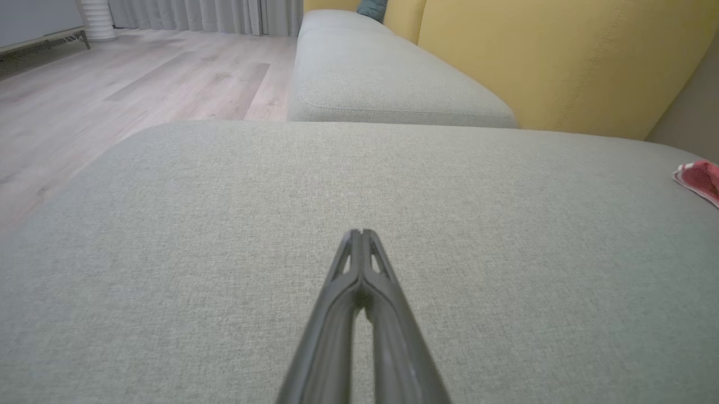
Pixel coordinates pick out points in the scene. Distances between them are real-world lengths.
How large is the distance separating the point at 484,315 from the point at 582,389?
0.068 m

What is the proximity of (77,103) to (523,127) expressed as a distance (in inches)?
75.29

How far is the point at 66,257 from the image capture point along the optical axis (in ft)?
0.640

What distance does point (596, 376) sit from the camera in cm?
16.4

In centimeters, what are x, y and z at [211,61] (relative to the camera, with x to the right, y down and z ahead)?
(-111.5, -115.5, 202.8)

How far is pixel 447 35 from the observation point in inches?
44.05

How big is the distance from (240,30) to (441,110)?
3.430 meters

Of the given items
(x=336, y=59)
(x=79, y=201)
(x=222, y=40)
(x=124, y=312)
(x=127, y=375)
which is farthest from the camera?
(x=222, y=40)

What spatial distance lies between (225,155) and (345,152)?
0.454 ft

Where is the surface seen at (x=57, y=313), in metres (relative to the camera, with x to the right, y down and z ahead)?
(-0.192, 0.063, 0.163)

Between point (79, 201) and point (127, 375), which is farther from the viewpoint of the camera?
point (79, 201)

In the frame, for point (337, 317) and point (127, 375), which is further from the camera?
point (127, 375)

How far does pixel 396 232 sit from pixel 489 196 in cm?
11.8

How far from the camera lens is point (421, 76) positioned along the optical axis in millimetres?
706

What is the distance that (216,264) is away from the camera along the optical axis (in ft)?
0.644

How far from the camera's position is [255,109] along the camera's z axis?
1384 mm

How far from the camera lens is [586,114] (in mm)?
601

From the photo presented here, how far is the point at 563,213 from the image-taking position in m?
0.269

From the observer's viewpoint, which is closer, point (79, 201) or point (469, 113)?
point (79, 201)

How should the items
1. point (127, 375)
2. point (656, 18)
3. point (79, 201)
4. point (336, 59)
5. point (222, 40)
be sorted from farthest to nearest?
1. point (222, 40)
2. point (336, 59)
3. point (656, 18)
4. point (79, 201)
5. point (127, 375)

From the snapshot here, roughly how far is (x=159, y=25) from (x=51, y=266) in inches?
157.23

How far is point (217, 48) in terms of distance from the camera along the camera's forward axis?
2.396 meters

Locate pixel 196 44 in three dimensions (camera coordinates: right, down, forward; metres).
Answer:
(-1.516, -1.592, 2.492)
